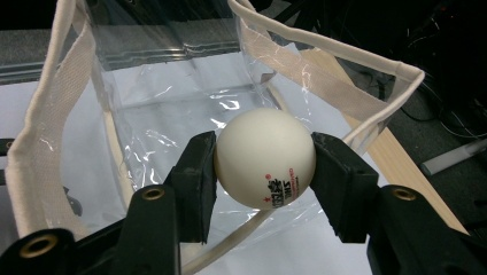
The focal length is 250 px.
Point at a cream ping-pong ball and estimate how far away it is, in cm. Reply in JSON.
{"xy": [264, 157], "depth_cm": 7.9}
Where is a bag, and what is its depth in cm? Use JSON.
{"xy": [156, 70], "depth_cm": 37.5}
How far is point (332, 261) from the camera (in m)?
0.293
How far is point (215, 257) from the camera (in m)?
0.085
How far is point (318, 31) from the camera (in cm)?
137.9
